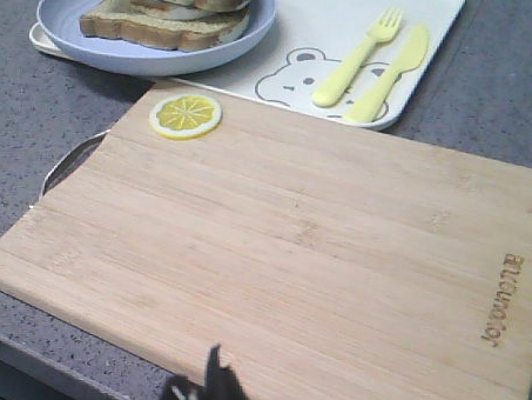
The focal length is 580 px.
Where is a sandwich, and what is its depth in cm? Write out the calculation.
Location: (186, 20)
Edges: (80, 21), (248, 21)
Size in the image = 248 − 80 = 168 px
Actual size ≈ 15.7 cm
Depth = focal length × actual size ÷ size in the image = 580 × 15.7 ÷ 168 = 54.2 cm
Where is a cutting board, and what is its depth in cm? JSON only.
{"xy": [368, 273], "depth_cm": 35.1}
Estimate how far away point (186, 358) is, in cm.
32.7
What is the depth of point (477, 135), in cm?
45.0
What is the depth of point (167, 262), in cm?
37.1
